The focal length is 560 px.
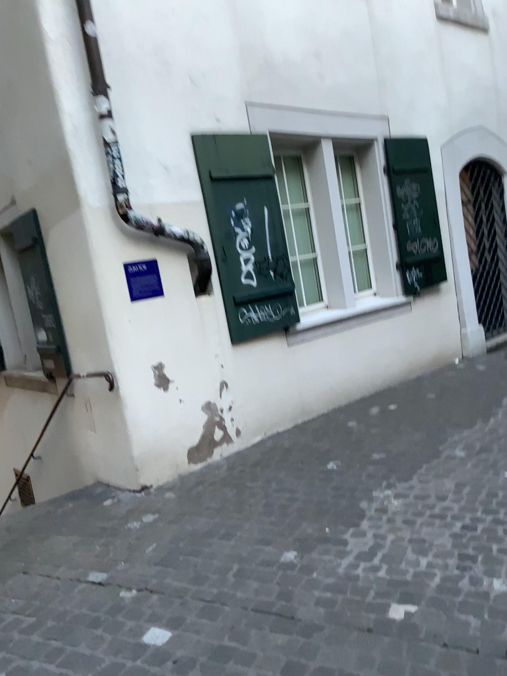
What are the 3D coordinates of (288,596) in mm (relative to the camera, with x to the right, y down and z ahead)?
(149, 1117, 2359)

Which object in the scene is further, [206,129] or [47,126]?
[206,129]

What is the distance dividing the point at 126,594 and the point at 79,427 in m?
2.07

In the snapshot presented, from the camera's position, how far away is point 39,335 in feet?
15.1

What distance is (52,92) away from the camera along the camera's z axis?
374 centimetres

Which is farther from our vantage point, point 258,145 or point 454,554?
point 258,145

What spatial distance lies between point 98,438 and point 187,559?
1.80m

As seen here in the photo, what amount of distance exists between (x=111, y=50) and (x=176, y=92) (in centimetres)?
58

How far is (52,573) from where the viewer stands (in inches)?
114

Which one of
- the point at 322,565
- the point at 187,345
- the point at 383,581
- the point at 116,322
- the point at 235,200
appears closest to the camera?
the point at 383,581

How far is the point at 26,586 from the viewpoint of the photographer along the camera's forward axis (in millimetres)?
2791

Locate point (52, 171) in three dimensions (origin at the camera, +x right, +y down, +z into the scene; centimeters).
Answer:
(-142, -113, 399)

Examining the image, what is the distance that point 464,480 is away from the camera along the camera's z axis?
3.29m

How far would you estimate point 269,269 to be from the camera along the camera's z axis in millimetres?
4797

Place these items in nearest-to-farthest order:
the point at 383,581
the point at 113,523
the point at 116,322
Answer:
1. the point at 383,581
2. the point at 113,523
3. the point at 116,322

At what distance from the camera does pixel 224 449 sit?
14.7ft

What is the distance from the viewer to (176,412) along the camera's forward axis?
164 inches

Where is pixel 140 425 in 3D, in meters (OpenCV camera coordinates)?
(-0.79, 0.67, 3.96)

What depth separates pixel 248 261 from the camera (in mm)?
4668

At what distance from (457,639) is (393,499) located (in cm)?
121

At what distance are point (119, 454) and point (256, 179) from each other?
250 centimetres

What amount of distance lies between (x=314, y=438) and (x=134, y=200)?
2263mm

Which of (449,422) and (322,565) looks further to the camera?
(449,422)
